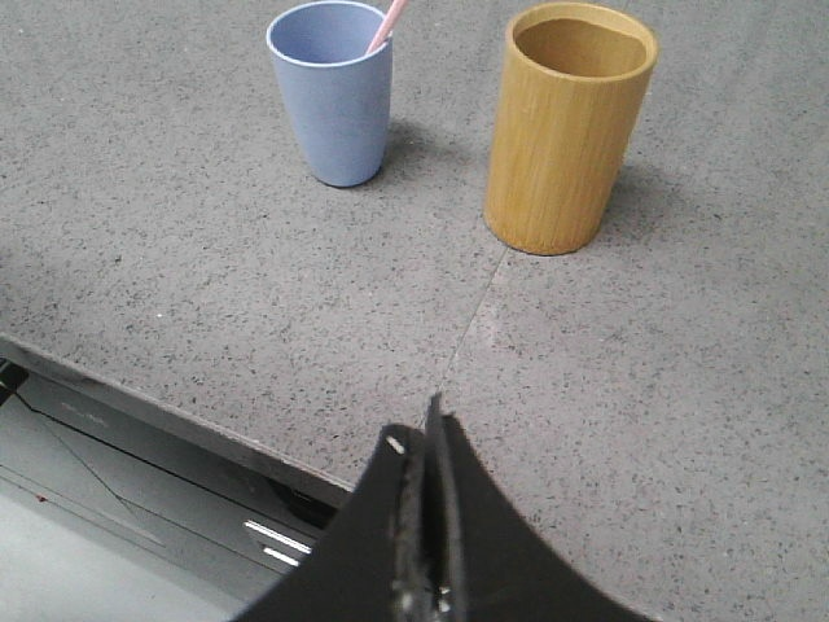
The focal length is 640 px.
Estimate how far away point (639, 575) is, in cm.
29.8
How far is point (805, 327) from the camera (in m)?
0.386
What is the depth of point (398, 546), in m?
0.076
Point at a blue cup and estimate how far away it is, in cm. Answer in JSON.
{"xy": [334, 90], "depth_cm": 38.8}
